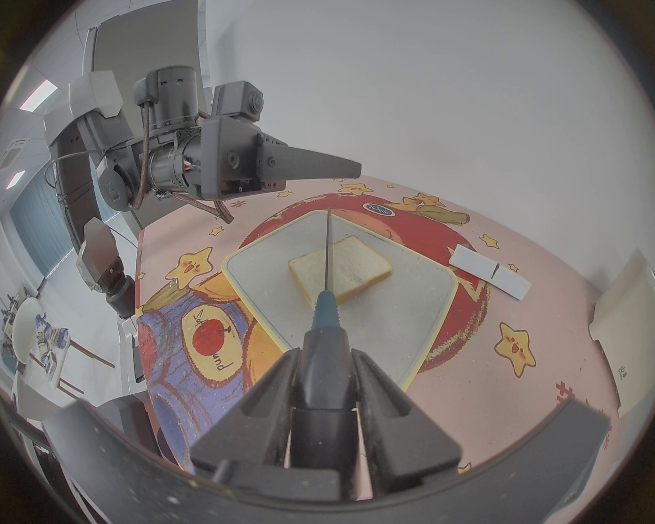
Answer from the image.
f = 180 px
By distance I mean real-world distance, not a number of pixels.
Length of the straight line joining the point at column 422, row 165 and the point at column 441, row 185? Tell me briefly.
approx 62 mm

Length of the straight line joining the point at column 456, row 268 and the point at column 285, row 103? Tell me briefly.
approx 740 mm

Length of the straight line joining the point at column 341, row 363 and the point at column 432, row 238? Tell me briefly.
approx 261 mm

Which of these is closer to the viewer: the point at column 285, row 103 or the point at column 456, row 268? Tell me briefly.
Should be the point at column 456, row 268.

How far away from the viewer does the point at column 432, row 238 sit? Tell me briefly.
Looks like 253 mm.

What's the z-distance of the point at column 183, row 168 from the camera? Tell me briefly.
The depth is 103 mm.

For this photo, is the point at column 422, row 165 or the point at column 341, row 363 closer to the camera? Tell me briefly.
The point at column 341, row 363 is closer.

